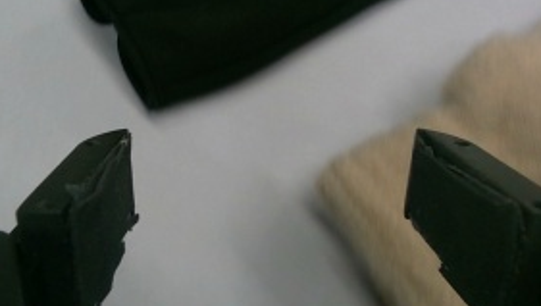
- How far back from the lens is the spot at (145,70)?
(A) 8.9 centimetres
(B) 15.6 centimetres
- (B)
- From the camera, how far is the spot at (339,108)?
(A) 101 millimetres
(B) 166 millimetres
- (B)
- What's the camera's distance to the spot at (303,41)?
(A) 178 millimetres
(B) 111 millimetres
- (A)
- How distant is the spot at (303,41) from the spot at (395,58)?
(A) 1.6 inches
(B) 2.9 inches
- (A)
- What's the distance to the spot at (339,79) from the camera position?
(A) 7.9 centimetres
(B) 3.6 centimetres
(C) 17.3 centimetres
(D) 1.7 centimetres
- (C)
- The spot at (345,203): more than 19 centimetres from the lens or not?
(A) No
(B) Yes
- (A)
